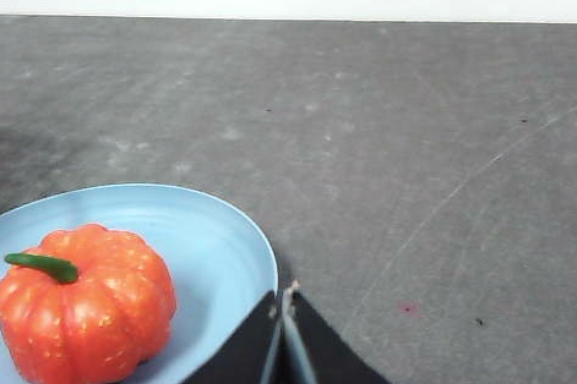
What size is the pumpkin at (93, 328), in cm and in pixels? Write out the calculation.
Real size ≈ 7.9 cm
Opposite edges: (61, 230), (112, 383)
Size in the image = √((112 − 61)² + (383 − 230)²) = 161 px
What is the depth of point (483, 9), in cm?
69.1
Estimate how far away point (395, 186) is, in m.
0.397
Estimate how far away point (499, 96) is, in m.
0.512
